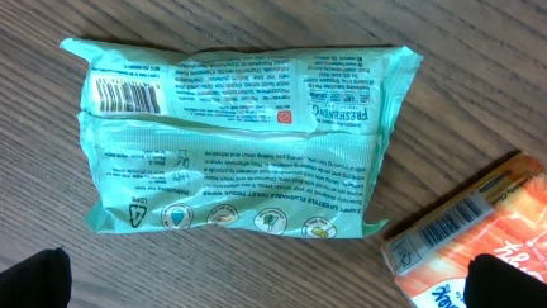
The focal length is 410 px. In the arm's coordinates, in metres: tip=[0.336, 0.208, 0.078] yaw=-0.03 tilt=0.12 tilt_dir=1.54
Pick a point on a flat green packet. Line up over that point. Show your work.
Flat green packet: at (237, 143)
Going straight down, the gripper lands at: (271, 165)
Gap right in the picture: about -0.013 m
Gap up in the picture: about 0.009 m
Picture right, in the arm's axes = (cos(yaw), sin(yaw)) = (cos(-0.03), sin(-0.03)) = (1.000, -0.030)
Picture up, in the arm's axes = (-sin(yaw), cos(yaw)) = (0.030, 1.000)
Move = gap right * picture right + gap up * picture up = -0.013 * (1.000, -0.030) + 0.009 * (0.030, 1.000) = (-0.013, 0.009) m
Target = tip + move = (0.336, 0.208) + (-0.013, 0.009) = (0.323, 0.217) m
Length of the move = sqrt((-0.013)^2 + 0.009^2) = 0.016 m
Lined up already (within 0.02 m)? 0.016 < 0.02, so yes
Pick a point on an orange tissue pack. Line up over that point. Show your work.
Orange tissue pack: at (504, 245)
Going straight down, the gripper lands at: (271, 165)
Gap right in the picture: about 0.091 m
Gap up in the picture: about -0.031 m
Picture right, in the arm's axes = (cos(yaw), sin(yaw)) = (cos(-0.03), sin(-0.03)) = (1.000, -0.030)
Picture up, in the arm's axes = (-sin(yaw), cos(yaw)) = (0.030, 1.000)
Move = gap right * picture right + gap up * picture up = 0.091 * (1.000, -0.030) + (-0.031) * (0.030, 1.000) = (0.090, -0.034) m
Target = tip + move = (0.336, 0.208) + (0.090, -0.034) = (0.426, 0.174) m
Length of the move = sqrt(0.090^2 + (-0.034)^2) = 0.096 m
Lined up already (within 0.02 m)? 0.096 >= 0.02, so no
